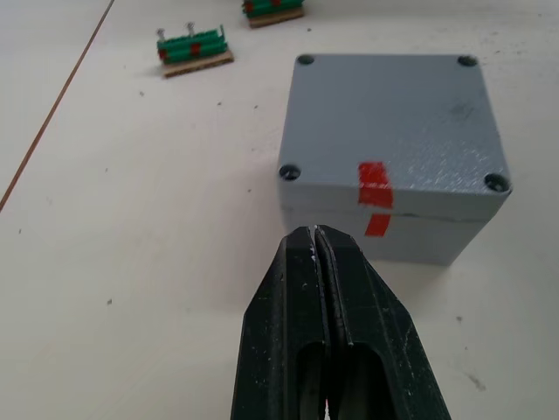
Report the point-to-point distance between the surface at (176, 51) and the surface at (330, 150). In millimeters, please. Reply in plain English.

The direct distance between the surface at (176, 51) and the surface at (330, 150) works out to 167 mm.

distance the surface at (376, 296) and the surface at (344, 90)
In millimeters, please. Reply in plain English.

The direct distance between the surface at (376, 296) and the surface at (344, 90) works out to 96 mm.

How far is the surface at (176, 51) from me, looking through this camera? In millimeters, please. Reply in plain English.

The range from the camera to the surface at (176, 51) is 234 mm.

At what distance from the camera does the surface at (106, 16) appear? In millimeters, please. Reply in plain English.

Along the camera's viewing axis, the surface at (106, 16) is 290 mm out.

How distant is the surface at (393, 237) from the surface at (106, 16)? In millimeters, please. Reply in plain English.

In the real scene, the surface at (106, 16) and the surface at (393, 237) are separated by 303 mm, point to point.

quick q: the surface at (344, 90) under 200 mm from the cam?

yes

